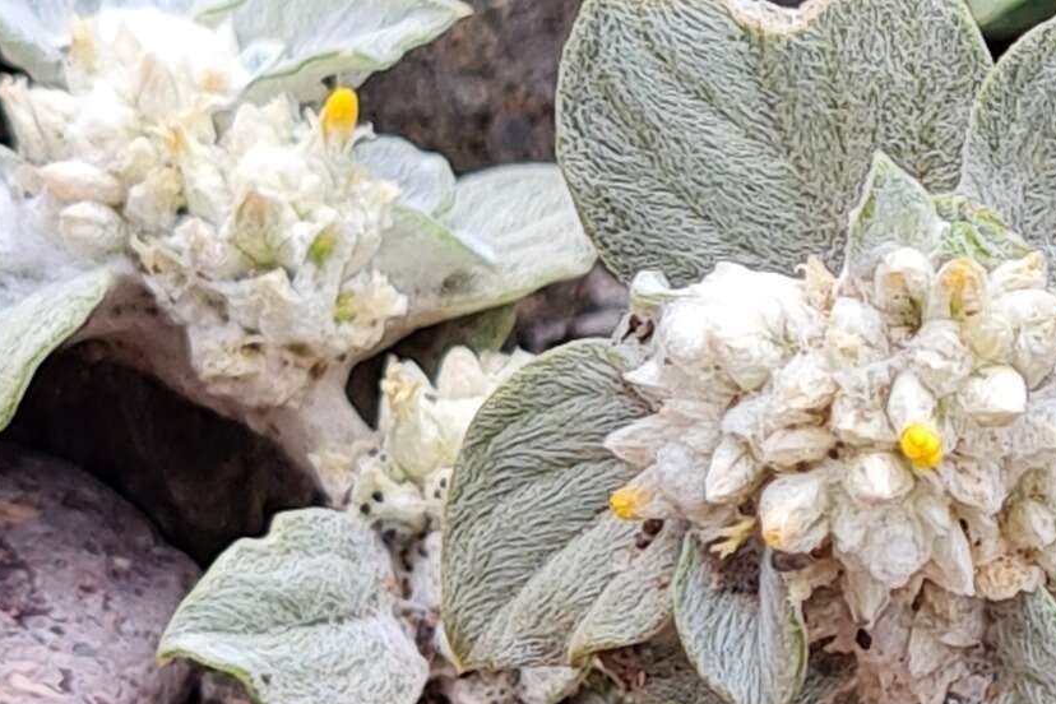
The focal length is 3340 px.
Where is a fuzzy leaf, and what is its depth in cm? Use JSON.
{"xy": [756, 107], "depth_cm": 14.0}
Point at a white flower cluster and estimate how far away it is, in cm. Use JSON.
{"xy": [903, 454], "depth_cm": 12.6}
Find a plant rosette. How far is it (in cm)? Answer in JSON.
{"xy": [883, 376], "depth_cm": 12.7}
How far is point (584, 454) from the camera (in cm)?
14.2
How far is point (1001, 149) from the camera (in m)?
0.140
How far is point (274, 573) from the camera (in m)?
0.149
